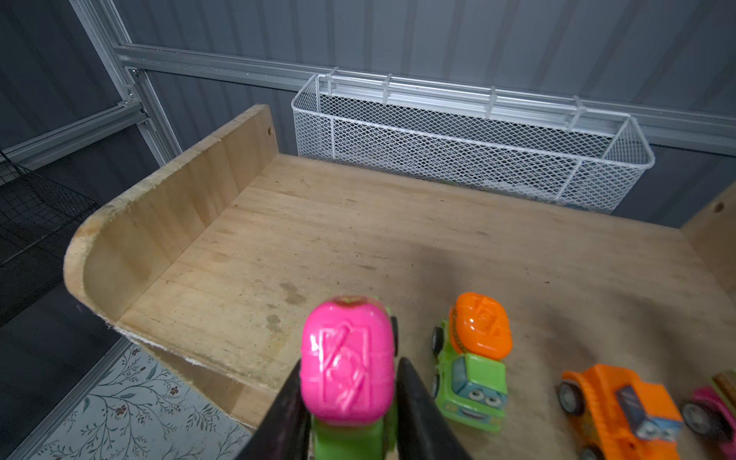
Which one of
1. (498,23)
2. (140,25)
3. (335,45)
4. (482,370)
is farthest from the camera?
(140,25)

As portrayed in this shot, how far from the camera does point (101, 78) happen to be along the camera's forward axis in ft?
1.618

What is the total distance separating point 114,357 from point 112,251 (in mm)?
615

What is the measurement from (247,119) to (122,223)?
5.02 inches

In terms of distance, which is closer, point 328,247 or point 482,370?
point 482,370

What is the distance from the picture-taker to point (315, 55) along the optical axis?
0.398 meters

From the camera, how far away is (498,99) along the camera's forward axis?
331 mm

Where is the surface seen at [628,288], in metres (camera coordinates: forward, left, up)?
(0.173, -0.184, -0.041)

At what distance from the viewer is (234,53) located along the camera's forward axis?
0.441m

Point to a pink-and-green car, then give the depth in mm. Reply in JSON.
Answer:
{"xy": [346, 358], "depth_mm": 64}

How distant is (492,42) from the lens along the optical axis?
319 millimetres

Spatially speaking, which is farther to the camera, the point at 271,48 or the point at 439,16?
the point at 271,48

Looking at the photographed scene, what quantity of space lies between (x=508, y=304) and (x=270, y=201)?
20.2 centimetres

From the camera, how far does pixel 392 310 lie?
16.3cm

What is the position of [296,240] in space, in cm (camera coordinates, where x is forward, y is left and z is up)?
(20.3, 4.6, -1.2)

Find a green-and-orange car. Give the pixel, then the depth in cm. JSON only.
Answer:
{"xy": [472, 358], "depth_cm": 11.4}

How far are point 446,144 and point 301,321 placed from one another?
0.229m

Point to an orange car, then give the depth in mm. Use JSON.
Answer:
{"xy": [621, 406], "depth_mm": 107}

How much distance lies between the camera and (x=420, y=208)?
22.9 centimetres

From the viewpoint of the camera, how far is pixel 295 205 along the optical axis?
23.2 centimetres
